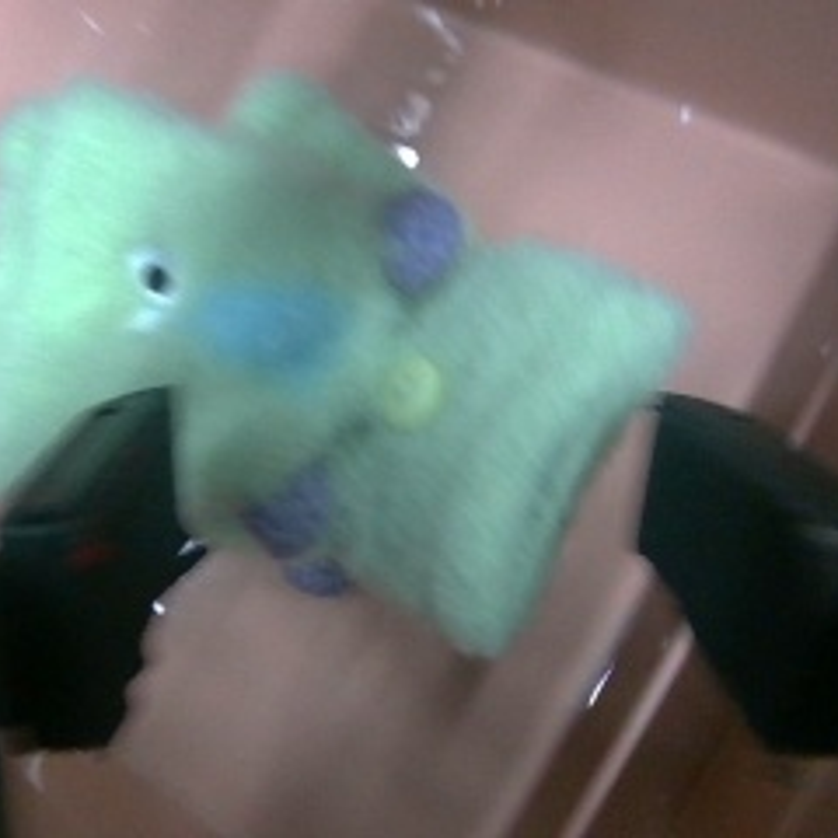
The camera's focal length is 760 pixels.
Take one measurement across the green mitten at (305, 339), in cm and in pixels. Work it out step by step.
Real size: about 7.1 cm
Endpoints: (237, 542), (372, 142)
Apparent size = sqrt((372 - 237)^2 + (542 - 142)^2) = 422 px
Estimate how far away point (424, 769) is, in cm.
14.6
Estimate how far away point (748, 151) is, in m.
0.15
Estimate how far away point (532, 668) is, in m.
0.14
